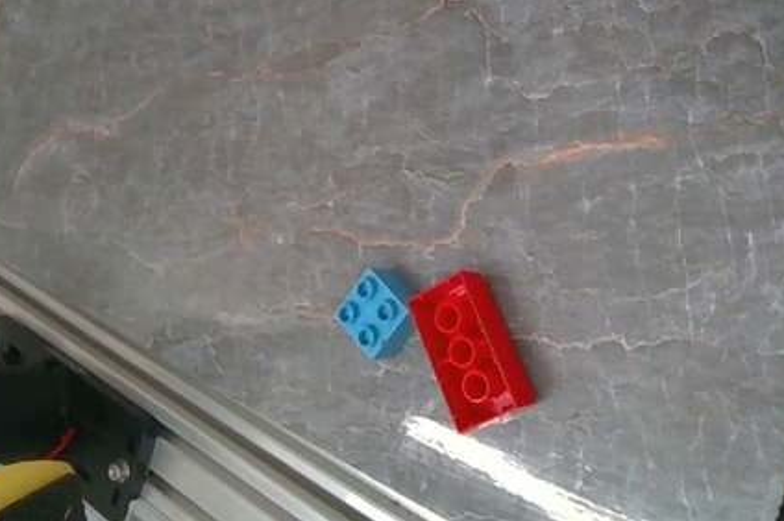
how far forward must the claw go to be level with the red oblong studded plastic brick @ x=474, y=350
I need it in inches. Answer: Along the tool axis, the red oblong studded plastic brick @ x=474, y=350 sits beyond the tool tip by 7.4 inches.
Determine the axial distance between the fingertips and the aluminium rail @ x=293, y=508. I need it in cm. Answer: In the gripper's forward direction, the gap from the tips to the aluminium rail @ x=293, y=508 measures 21.0 centimetres.
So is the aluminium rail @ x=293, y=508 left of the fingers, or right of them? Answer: The lateral correction needed for the aluminium rail @ x=293, y=508 is to the left.
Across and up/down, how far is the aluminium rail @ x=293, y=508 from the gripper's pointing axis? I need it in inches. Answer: Aligning the claw with the aluminium rail @ x=293, y=508 in the gripper frame takes 2.8 inches left and 9.1 inches down.
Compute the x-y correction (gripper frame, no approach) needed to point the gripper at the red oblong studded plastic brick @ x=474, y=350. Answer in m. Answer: In the tool frame, pointing the fingers straight at the red oblong studded plastic brick @ x=474, y=350 calls for a shift of 0.020 metres right and 0.113 metres down.
